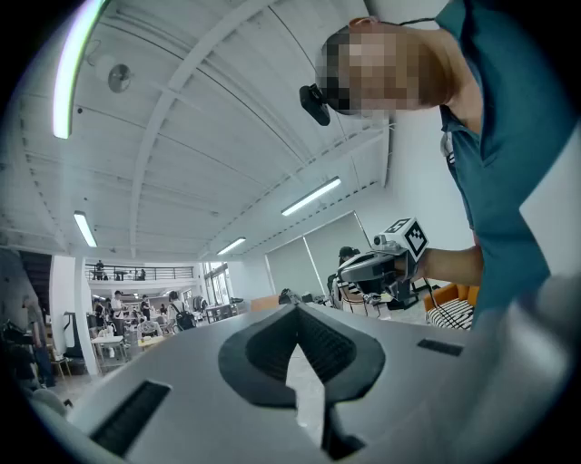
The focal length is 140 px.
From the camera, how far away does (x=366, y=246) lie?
3.41 metres

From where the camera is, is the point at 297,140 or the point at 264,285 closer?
the point at 297,140

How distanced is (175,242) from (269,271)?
3.14m

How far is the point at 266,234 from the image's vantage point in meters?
4.25

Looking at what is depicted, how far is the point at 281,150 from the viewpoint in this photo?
1.62 metres

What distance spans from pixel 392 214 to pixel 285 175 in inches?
112.43

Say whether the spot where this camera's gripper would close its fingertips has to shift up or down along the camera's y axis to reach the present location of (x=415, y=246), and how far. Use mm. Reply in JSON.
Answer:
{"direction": "up", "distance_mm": 31}

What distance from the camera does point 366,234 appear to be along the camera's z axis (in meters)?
3.37

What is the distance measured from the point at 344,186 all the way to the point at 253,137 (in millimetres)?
2295

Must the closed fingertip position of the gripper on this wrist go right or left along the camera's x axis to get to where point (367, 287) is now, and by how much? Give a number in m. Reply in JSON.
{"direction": "right", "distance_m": 0.157}

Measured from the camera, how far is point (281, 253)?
15.428 feet

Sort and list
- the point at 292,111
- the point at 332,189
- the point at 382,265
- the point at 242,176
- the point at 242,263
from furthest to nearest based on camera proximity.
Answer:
the point at 242,263 → the point at 332,189 → the point at 242,176 → the point at 292,111 → the point at 382,265

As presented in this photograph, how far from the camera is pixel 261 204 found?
2611 mm

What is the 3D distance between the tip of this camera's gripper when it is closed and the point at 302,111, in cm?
173.2

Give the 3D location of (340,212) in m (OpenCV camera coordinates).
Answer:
(1.348, -0.627, 3.675)

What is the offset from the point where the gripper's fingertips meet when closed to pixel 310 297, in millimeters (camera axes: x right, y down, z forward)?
(528, 1868, 3850)

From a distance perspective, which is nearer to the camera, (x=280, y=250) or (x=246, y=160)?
(x=246, y=160)

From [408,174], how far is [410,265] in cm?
236.9

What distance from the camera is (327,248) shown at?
3.96m

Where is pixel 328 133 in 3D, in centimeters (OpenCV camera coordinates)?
(46.8, -133.4, 153.2)

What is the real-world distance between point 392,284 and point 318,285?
4109 mm

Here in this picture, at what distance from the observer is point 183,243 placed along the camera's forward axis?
2991mm

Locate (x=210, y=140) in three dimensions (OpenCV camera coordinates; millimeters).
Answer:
(-873, -1003, 1162)

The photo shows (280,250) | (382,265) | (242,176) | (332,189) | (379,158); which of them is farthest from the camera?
(280,250)

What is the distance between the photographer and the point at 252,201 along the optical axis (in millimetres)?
2485

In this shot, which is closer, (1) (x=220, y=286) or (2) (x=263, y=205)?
(2) (x=263, y=205)

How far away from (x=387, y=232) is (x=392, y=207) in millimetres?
3697
